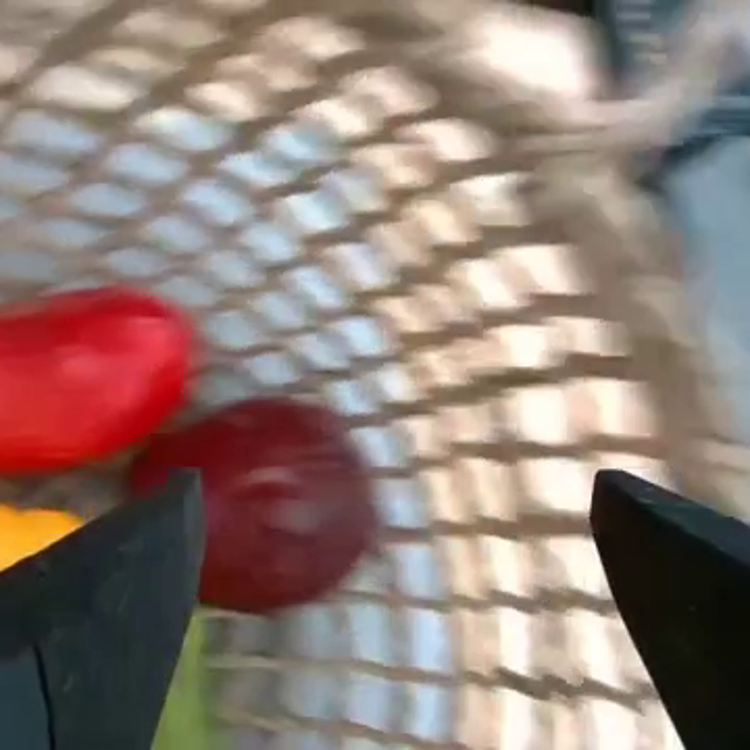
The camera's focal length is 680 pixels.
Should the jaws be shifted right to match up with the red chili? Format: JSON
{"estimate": false}
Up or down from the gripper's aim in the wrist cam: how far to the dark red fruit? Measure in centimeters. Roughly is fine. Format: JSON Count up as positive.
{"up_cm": -6}
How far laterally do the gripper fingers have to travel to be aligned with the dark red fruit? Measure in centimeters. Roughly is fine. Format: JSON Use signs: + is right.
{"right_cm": -3}
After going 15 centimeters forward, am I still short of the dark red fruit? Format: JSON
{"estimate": false}
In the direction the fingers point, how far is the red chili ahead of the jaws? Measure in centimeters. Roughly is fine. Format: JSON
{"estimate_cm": 10}
